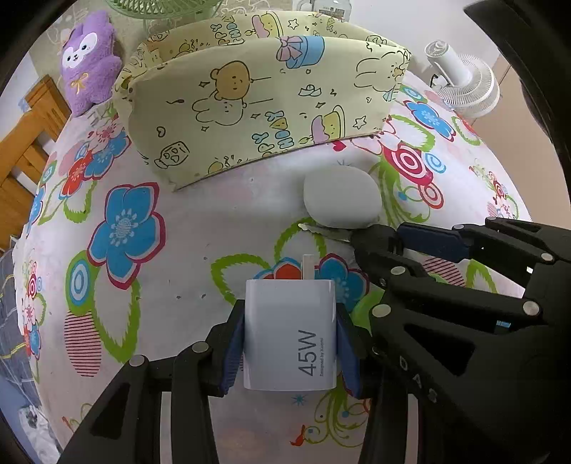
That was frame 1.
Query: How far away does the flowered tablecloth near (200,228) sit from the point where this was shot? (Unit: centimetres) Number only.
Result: 14.2
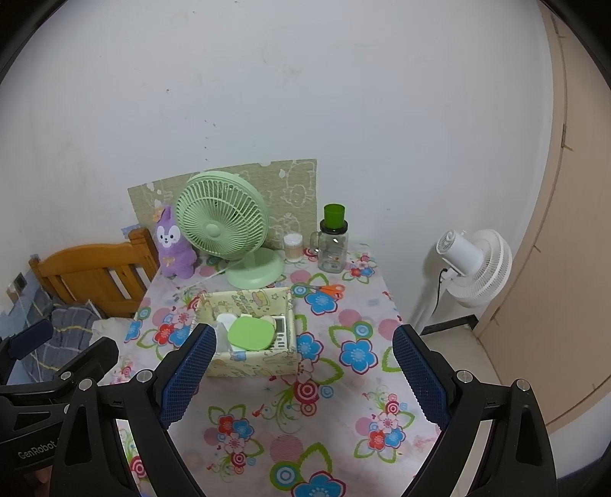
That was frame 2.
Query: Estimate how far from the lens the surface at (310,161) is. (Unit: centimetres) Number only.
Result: 60.4
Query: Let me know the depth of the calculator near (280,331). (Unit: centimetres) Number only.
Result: 47.7
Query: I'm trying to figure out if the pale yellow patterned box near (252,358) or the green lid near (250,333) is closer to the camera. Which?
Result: pale yellow patterned box
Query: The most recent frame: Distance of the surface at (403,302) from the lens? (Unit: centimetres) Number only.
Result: 101.1
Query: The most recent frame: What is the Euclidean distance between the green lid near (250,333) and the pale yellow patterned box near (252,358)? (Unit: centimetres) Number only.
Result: 7.3
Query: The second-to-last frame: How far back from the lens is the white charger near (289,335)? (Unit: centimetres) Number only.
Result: 9.6
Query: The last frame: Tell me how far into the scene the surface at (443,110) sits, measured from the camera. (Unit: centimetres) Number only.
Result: 50.9
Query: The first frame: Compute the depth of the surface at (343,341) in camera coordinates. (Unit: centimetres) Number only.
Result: 8.5
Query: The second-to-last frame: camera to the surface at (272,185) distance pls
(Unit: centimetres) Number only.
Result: 15.5
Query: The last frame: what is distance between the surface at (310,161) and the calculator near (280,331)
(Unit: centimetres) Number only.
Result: 44.5
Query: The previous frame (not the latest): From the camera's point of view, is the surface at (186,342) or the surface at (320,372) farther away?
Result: surface at (186,342)
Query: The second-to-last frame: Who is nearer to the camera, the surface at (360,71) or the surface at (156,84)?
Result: surface at (156,84)
